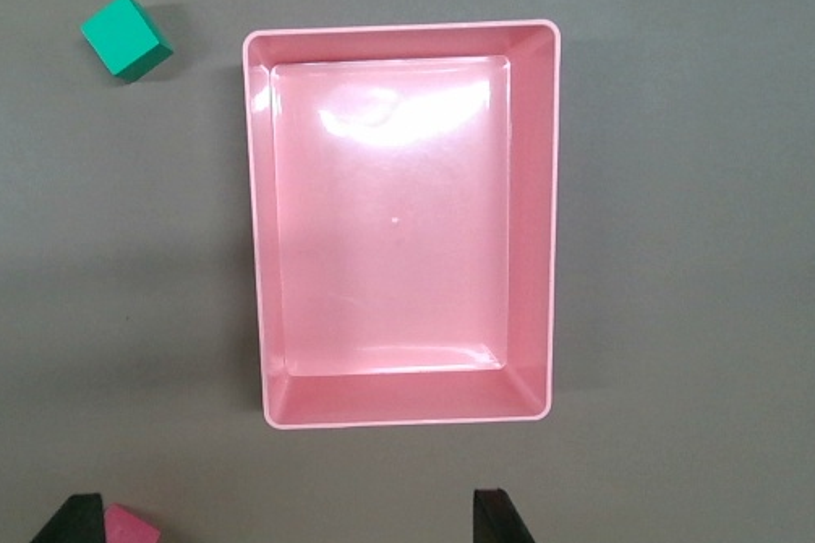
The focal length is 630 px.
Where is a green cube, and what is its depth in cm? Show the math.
Pixel: (127, 41)
Edge pixels: (100, 58), (151, 21)
Apparent size = sqrt((151 - 100)^2 + (58 - 21)^2) = 63 px
Physical size: about 5.3 cm
Depth = focal length * physical size / apparent size = 630 * 5.3 / 63 = 53.0 cm
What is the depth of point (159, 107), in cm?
58.1
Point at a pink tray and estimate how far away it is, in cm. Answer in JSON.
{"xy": [404, 140], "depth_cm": 58.4}
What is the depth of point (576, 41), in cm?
56.6
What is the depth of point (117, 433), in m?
0.642
